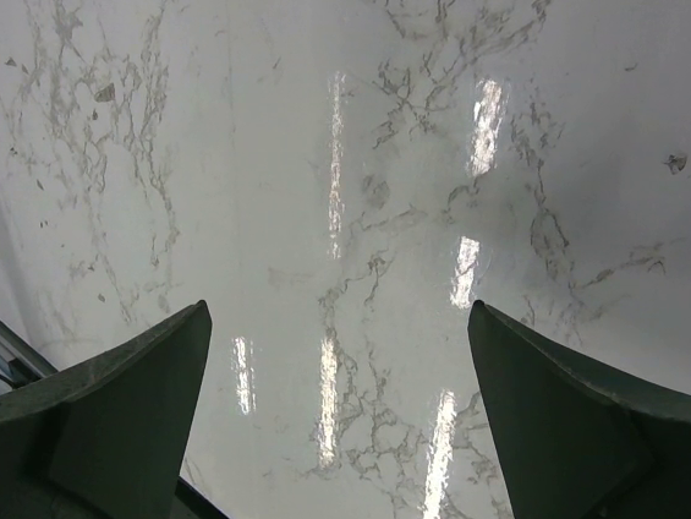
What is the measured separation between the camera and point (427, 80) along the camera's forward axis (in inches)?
6.24

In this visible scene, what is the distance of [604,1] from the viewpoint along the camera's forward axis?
123 millimetres

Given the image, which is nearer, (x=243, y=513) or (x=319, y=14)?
(x=319, y=14)

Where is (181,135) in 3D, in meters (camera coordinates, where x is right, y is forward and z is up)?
(-0.086, 0.248, 0.065)

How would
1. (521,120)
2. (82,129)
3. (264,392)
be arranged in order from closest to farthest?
(521,120) < (264,392) < (82,129)

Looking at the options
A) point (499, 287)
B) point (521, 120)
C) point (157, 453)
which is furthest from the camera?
point (499, 287)

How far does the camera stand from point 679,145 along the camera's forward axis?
4.84 inches

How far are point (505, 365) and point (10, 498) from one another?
0.329 ft

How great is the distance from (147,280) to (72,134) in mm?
112

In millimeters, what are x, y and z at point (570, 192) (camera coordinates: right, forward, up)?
(68, 143, 20)

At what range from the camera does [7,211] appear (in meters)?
0.444

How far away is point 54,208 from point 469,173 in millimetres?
349

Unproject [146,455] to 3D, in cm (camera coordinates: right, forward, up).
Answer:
(-4.3, 10.3, -4.2)

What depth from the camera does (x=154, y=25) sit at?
233 millimetres

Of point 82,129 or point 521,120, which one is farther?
point 82,129

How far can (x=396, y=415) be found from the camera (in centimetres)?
21.8

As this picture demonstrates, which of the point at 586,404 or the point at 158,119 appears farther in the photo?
the point at 158,119

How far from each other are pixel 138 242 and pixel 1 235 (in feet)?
0.884

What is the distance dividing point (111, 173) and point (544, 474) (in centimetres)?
29.8

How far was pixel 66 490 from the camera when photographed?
0.074 meters

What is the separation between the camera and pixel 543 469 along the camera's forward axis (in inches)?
3.83

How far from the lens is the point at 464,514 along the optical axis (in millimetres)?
212

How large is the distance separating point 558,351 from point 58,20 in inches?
13.05
